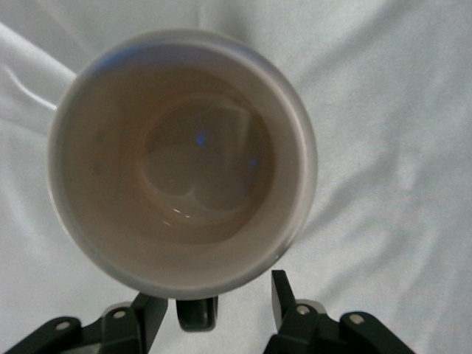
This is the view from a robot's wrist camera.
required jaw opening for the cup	9.7 cm.
